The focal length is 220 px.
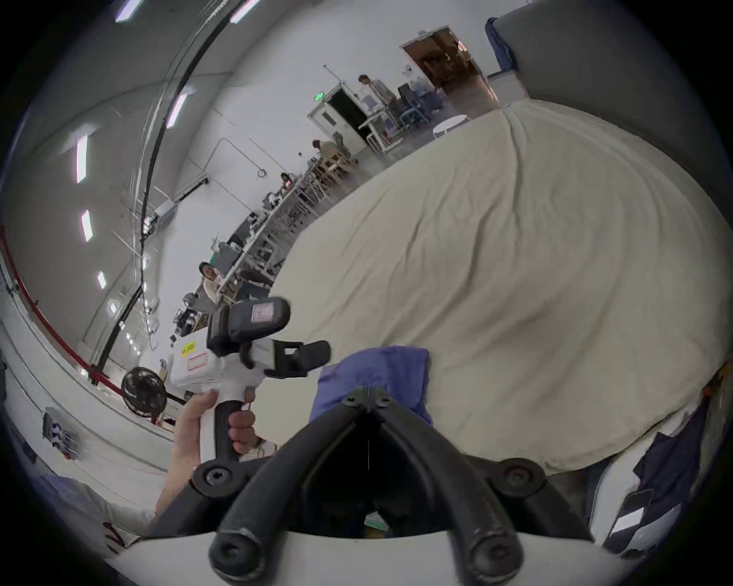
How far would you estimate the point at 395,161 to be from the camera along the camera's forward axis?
3.06m

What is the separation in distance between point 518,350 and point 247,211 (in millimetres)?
9771

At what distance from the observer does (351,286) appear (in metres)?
0.70

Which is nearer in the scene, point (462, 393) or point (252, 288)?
point (462, 393)

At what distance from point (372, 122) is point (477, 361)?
466.1 centimetres

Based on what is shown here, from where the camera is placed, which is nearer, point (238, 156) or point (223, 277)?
point (223, 277)

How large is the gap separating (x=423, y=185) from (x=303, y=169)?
7.28 metres

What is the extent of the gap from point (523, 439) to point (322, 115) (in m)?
7.61

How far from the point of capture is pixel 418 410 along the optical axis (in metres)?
0.32

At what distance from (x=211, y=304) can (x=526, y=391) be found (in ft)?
10.38

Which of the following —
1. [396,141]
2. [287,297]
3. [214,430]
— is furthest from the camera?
[396,141]

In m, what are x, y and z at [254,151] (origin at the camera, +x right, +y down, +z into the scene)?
(-3.909, -4.972, 5.872)

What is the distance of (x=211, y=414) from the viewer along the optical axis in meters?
0.19

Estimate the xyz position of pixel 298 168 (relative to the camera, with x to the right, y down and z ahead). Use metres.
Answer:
(-2.351, -4.292, 6.455)

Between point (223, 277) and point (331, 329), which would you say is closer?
point (331, 329)

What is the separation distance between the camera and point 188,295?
234.6 centimetres

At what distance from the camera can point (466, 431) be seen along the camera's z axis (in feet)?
0.86

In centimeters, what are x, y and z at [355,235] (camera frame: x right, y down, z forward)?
(-4.9, -25.3, 92.0)

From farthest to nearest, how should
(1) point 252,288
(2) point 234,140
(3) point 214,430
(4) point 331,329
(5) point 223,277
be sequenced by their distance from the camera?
(2) point 234,140, (1) point 252,288, (5) point 223,277, (4) point 331,329, (3) point 214,430

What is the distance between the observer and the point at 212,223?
8.21 meters

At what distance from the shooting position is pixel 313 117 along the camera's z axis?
5107 millimetres

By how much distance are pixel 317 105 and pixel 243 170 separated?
3.67 m

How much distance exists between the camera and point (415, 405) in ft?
1.08
